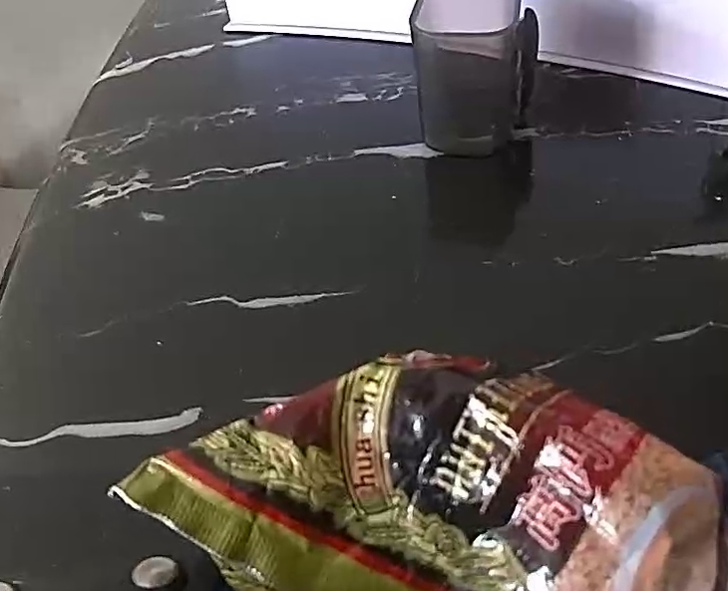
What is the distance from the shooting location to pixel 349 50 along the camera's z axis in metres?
0.27

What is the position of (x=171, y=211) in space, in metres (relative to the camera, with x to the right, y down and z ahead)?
(-0.074, -0.030, 0.223)

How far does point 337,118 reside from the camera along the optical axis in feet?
0.79

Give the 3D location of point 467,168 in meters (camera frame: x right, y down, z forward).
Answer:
(0.035, -0.044, 0.209)

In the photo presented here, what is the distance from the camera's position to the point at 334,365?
169 millimetres

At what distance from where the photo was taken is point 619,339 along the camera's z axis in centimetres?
15.7

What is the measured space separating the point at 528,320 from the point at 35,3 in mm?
850

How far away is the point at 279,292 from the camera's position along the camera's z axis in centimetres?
18.9

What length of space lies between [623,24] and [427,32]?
0.09 m

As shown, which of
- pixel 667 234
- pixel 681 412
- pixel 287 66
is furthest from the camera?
pixel 287 66

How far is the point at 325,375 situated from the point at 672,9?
7.36 inches

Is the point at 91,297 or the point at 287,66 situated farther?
the point at 287,66

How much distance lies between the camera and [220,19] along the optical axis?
1.057ft

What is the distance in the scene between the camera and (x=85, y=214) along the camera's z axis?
23.3 centimetres

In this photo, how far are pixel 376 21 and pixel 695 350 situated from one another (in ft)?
0.67

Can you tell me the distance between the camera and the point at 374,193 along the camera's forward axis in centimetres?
20.9

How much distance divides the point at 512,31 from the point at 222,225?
0.12 metres

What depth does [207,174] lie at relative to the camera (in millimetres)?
232

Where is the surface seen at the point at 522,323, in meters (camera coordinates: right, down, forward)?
(0.043, 0.008, 0.166)

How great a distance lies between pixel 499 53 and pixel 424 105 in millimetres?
35

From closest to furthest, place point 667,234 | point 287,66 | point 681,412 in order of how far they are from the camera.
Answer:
point 681,412 → point 667,234 → point 287,66

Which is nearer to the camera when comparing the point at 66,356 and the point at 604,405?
the point at 604,405
